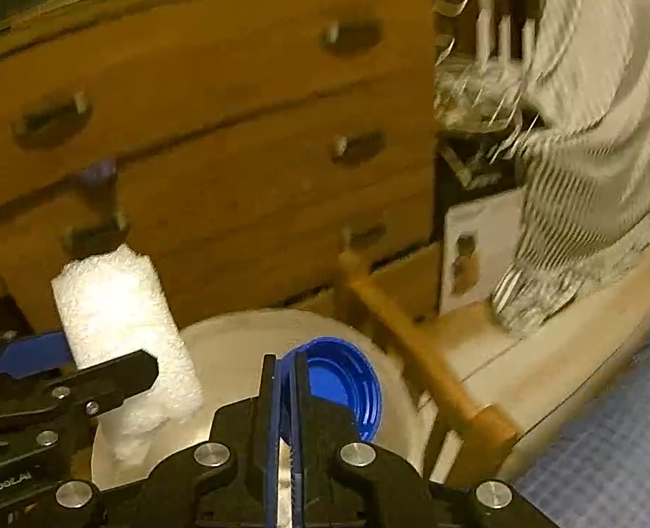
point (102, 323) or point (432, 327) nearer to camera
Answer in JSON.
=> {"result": "point (102, 323)"}
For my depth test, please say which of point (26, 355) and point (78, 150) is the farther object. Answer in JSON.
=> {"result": "point (78, 150)"}
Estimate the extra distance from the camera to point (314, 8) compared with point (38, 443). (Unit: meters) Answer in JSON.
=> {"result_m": 0.416}
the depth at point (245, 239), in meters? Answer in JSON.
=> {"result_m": 0.672}
